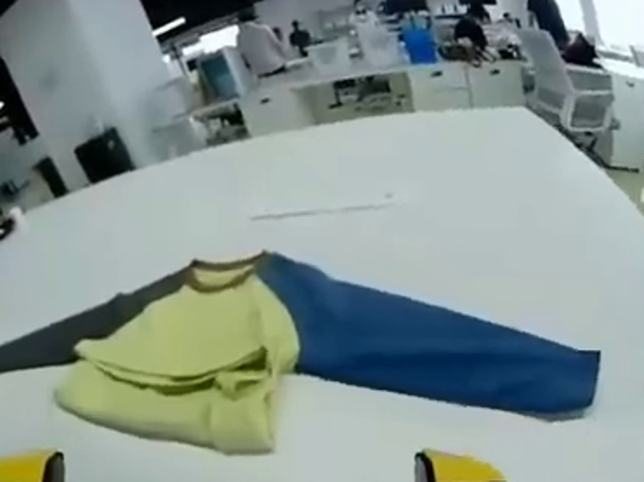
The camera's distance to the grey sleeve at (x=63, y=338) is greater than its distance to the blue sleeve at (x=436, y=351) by 5 inches.
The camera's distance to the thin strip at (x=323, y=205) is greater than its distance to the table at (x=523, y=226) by 7 inches.
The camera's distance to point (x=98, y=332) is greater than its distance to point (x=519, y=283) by 3 inches.
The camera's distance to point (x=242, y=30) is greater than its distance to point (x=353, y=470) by 147 inches.
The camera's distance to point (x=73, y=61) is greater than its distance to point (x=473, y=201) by 67 inches.
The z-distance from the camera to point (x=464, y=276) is 17 inches.
